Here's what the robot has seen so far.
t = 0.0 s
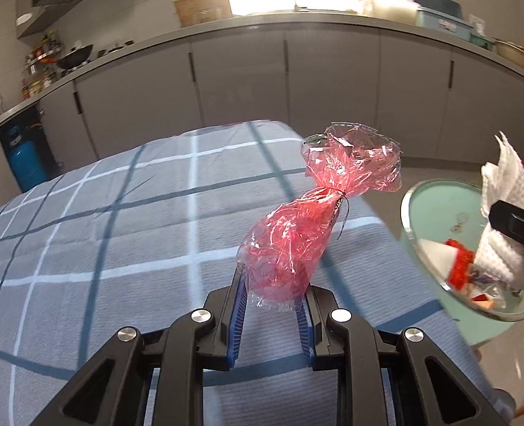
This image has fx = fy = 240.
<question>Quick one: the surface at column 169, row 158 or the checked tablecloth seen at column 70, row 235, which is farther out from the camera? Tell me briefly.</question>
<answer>The surface at column 169, row 158 is further.</answer>
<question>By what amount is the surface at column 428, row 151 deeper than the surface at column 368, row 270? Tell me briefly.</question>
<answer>About 916 millimetres.</answer>
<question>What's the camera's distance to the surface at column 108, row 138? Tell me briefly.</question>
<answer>It's 1234 millimetres away.</answer>
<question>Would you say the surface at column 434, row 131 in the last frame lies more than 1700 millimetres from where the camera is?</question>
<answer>No.</answer>
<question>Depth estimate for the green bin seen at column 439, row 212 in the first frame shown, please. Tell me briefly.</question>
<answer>Close to 281 millimetres.</answer>
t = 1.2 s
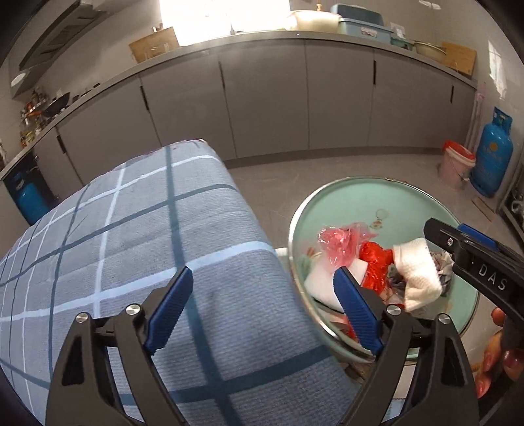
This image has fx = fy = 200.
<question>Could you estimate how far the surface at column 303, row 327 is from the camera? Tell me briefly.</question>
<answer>Its depth is about 119 millimetres.</answer>
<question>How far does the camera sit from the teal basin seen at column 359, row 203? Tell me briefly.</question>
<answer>I'd estimate 247 millimetres.</answer>
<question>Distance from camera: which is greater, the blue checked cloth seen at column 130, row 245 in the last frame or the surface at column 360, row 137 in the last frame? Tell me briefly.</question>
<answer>The farther one is the surface at column 360, row 137 in the last frame.</answer>
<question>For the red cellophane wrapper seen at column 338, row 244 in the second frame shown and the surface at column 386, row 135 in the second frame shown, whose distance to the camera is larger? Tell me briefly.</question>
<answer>The farther one is the surface at column 386, row 135 in the second frame shown.</answer>
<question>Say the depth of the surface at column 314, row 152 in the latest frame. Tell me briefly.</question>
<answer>Around 1172 millimetres.</answer>
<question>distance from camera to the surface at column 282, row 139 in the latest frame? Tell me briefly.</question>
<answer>It's roughly 1095 millimetres from the lens.</answer>
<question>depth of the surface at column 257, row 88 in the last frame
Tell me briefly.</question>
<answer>I'd estimate 876 millimetres.</answer>
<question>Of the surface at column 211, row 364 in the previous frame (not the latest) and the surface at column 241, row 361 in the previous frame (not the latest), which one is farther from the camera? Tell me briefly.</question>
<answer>The surface at column 241, row 361 in the previous frame (not the latest), by depth.</answer>
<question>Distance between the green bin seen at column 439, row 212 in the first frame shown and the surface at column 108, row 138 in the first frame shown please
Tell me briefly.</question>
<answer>1589 millimetres or so.</answer>
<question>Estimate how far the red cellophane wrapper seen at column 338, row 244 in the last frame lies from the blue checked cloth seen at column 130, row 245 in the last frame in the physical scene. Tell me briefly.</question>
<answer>Roughly 223 millimetres.</answer>
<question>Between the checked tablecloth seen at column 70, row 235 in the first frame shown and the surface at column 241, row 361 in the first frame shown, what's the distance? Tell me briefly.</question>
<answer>Approximately 261 millimetres.</answer>
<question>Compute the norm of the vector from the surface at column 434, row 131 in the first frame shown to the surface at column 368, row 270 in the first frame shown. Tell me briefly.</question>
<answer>Approximately 1271 millimetres.</answer>
